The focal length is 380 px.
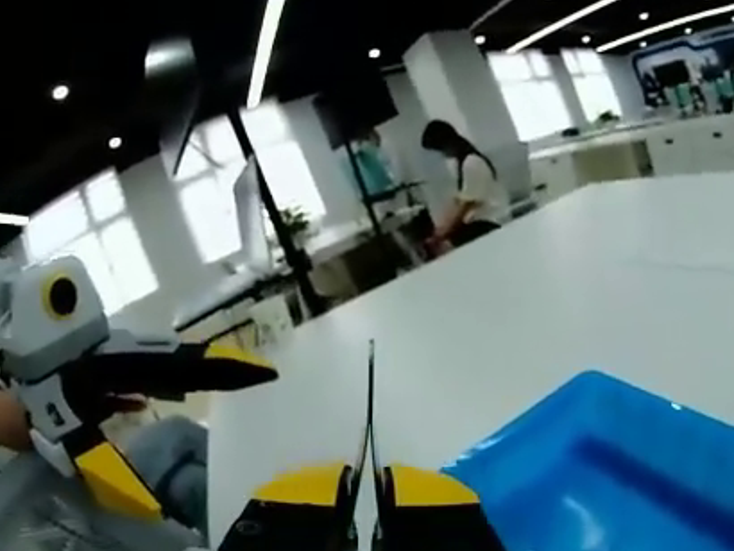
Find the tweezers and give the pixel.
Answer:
(371,423)

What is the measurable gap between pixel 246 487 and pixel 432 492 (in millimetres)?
285

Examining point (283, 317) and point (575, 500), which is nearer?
point (575, 500)

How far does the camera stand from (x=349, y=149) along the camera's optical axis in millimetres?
1883

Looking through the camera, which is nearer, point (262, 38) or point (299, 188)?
point (262, 38)

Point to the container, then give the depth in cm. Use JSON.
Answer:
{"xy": [627, 494], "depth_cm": 14.7}

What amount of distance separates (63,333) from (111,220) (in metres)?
4.51

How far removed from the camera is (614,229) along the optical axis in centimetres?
56.5

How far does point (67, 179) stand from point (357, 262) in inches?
147.97

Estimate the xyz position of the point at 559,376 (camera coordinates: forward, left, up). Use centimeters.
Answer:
(28.7, -16.6, -8.7)

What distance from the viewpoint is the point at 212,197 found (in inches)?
159.43

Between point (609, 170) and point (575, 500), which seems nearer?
point (575, 500)

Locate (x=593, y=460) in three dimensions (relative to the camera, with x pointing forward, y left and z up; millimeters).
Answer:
(183, -141, -114)

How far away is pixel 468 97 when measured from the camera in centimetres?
375.9

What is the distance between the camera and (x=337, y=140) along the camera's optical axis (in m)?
1.96

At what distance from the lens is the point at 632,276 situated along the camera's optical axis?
38.6cm

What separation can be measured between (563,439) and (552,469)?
0.80 inches

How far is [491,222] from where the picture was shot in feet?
6.77

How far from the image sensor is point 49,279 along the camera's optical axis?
173 mm
